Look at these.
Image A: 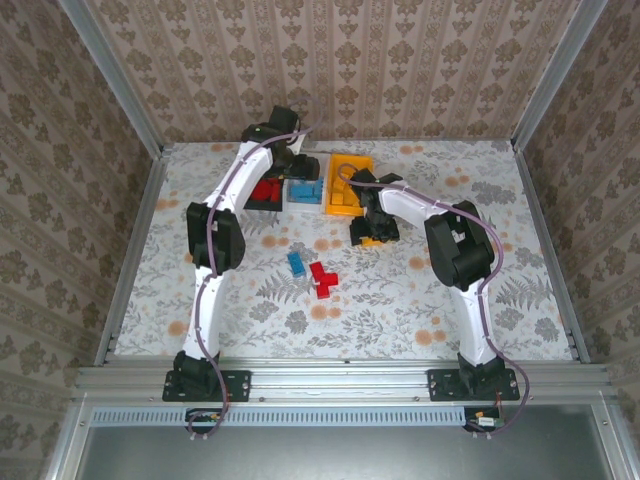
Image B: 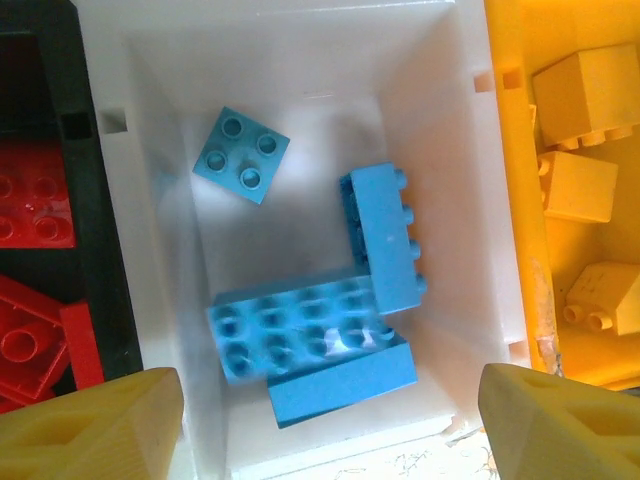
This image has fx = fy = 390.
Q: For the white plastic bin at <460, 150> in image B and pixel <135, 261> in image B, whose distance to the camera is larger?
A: That would be the white plastic bin at <460, 150> in image B.
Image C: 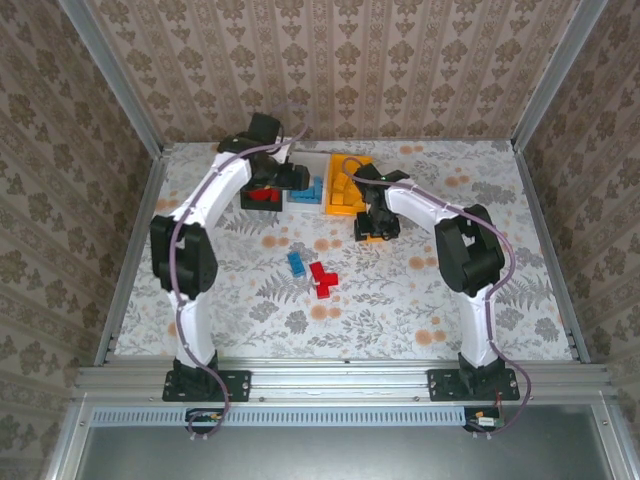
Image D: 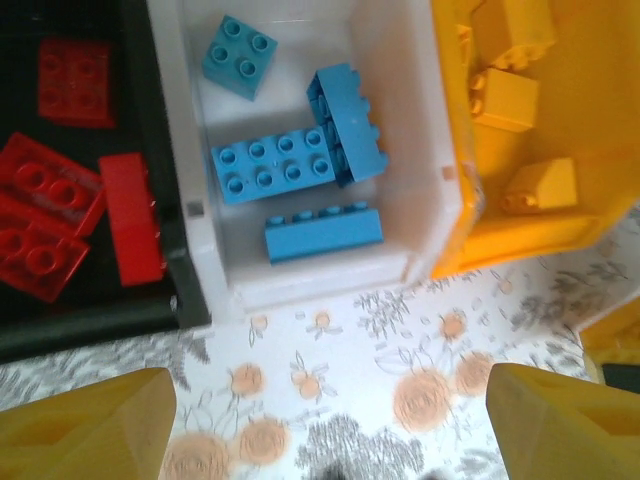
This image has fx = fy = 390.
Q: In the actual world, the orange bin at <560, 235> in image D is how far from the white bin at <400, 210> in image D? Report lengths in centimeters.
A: About 10.3 centimetres apart.
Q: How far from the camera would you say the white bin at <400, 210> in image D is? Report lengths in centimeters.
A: Its depth is about 21.9 centimetres.
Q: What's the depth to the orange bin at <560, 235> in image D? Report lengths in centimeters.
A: It's roughly 23.5 centimetres from the lens.
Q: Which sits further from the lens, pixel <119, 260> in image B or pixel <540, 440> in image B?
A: Pixel <119, 260> in image B is the more distant one.
